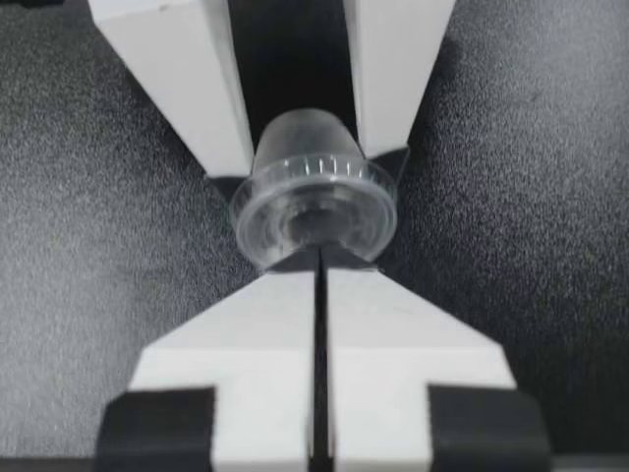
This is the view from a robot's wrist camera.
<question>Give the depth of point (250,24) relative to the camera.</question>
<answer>Roughly 20.9 cm</answer>
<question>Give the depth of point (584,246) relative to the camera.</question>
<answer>Roughly 18.2 cm</answer>
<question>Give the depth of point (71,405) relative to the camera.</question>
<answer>Roughly 18.2 cm</answer>
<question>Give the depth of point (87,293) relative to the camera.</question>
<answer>Roughly 18.9 cm</answer>
